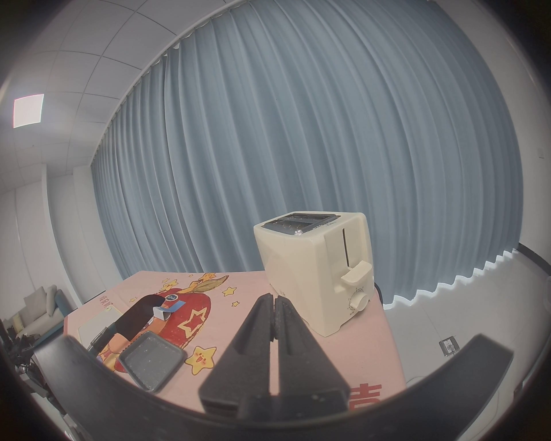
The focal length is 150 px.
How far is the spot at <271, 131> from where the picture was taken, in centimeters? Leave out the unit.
79.7
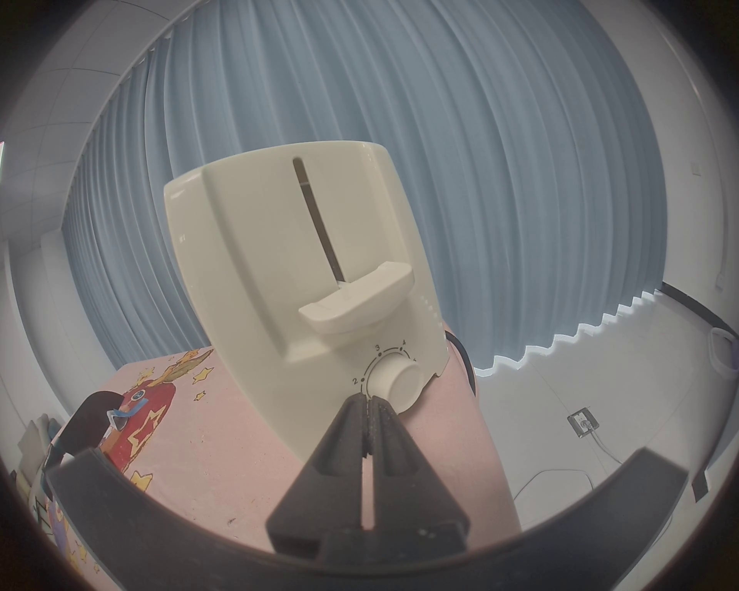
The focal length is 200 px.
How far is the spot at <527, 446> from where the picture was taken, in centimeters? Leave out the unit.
53.5
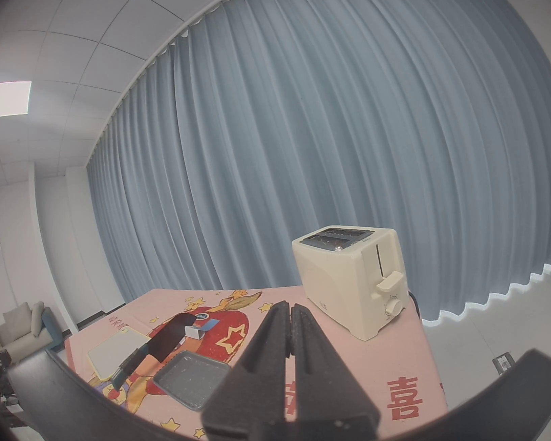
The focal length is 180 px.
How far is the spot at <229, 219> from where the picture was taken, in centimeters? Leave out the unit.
118.2
